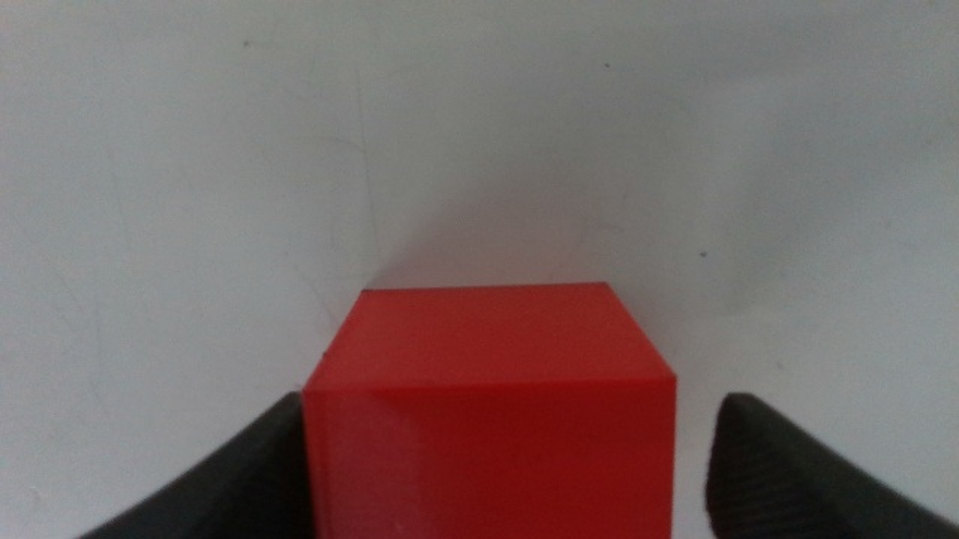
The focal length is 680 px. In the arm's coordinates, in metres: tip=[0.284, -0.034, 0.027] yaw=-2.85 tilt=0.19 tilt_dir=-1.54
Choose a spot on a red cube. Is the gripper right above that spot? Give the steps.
Red cube: pixel (490, 390)
Spot straight below the gripper: (511, 455)
Gap right in the image ≈ -0.006 m
Gap up in the image ≈ 0.023 m
Image right, in the arm's axes = (cos(yaw), sin(yaw)) = (cos(-2.85), sin(-2.85)) = (-0.958, -0.287)
Image up, in the arm's axes = (-sin(yaw), cos(yaw)) = (0.287, -0.958)
Move = gap right × image right + gap up × image up = -0.006 × (-0.958, -0.287) + 0.023 × (0.287, -0.958) = (0.012, -0.020) m
New position = tip + move = (0.284, -0.034) + (0.012, -0.020) = (0.296, -0.054) m
Length of the move = √(0.012² + (-0.020)²) = 0.023 m
Lined up (within 0.02 m)? 0.023 ≥ 0.02, so no
